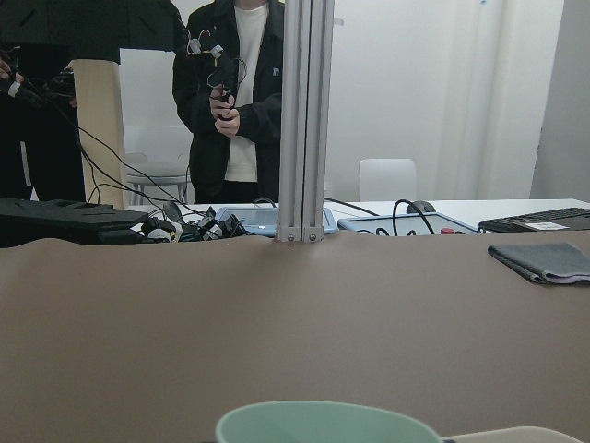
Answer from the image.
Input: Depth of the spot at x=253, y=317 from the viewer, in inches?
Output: 16.4
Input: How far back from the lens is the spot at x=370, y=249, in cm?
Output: 61.5
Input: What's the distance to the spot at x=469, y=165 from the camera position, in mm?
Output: 2645
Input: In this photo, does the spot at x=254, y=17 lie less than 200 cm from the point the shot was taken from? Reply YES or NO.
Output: YES
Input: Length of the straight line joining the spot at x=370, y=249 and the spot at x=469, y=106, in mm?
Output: 2296
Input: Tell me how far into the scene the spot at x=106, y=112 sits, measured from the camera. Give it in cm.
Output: 111.7
